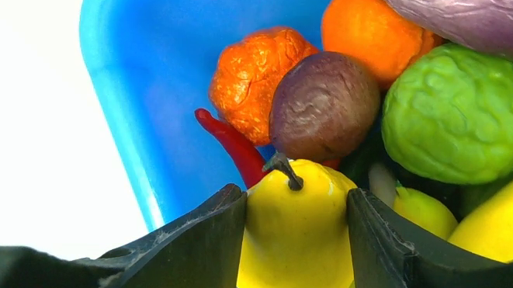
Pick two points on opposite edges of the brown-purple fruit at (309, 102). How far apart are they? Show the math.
Actual size: about 5.2 cm
Opposite edges: (277, 86), (367, 131)
Apparent size = sqrt((367 - 277)^2 + (131 - 86)^2) = 101 px
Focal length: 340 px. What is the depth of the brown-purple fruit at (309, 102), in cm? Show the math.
Distance = focal length * actual size / apparent size = 340 * 5.2 / 101 = 17.5 cm
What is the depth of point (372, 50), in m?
0.18
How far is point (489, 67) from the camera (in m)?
0.15
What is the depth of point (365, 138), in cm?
18.8
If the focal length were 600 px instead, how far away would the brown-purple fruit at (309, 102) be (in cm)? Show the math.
Distance = focal length * actual size / apparent size = 600 * 5.2 / 101 = 30.9 cm
